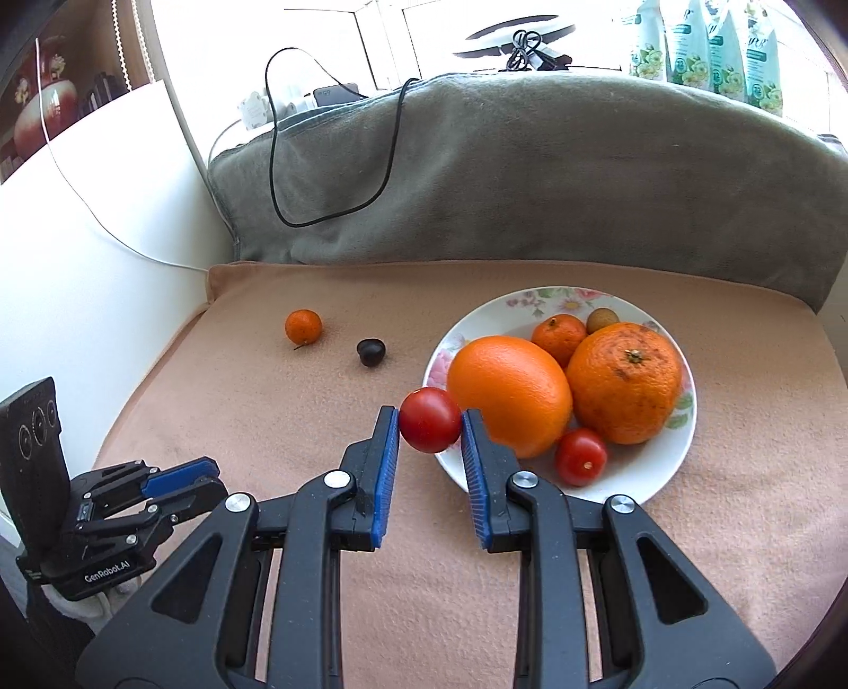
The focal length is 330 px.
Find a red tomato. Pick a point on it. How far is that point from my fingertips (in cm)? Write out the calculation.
Where the fingertips would meet: at (428, 424), depth ≈ 12.9 cm
Red tomato: at (431, 417), depth ≈ 11.3 cm
Ahead = object depth - fingertip depth = 11.3 - 12.9 = -1.6 cm
Right of the fingertips ≈ 0.1 cm
Down from the fingertips ≈ -0.7 cm
Total distance = √(ahead² + right² + down²) = √((-1.6)² + 0.1² + (-0.7)²) = 1.7 cm
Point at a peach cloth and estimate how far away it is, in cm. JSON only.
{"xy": [231, 360], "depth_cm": 33.1}
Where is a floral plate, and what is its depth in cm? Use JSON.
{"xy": [637, 472], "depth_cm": 14.1}
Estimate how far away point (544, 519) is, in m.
0.062
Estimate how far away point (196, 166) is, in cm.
37.4
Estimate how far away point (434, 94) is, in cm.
22.3
